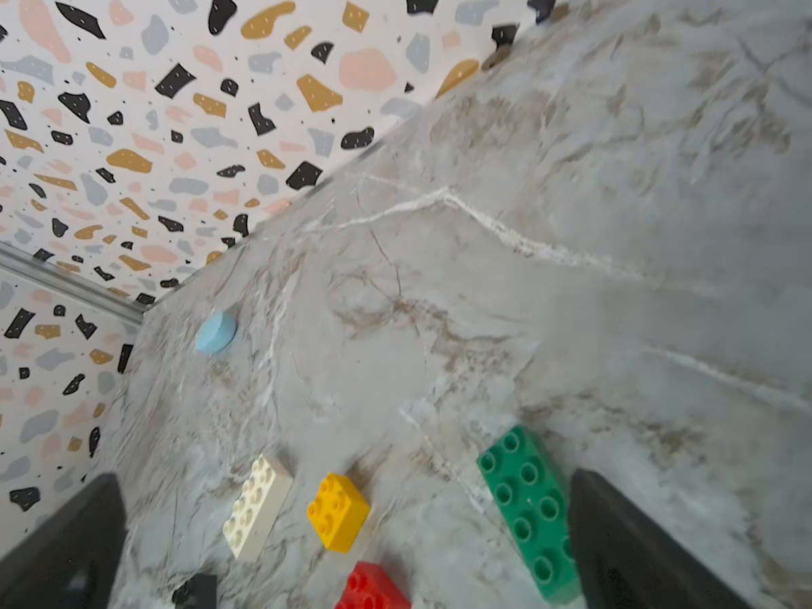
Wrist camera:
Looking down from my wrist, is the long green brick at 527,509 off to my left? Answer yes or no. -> no
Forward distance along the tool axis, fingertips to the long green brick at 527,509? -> 3.1 in
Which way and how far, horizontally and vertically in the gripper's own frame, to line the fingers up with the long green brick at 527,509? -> right by 3.3 in and down by 4.6 in
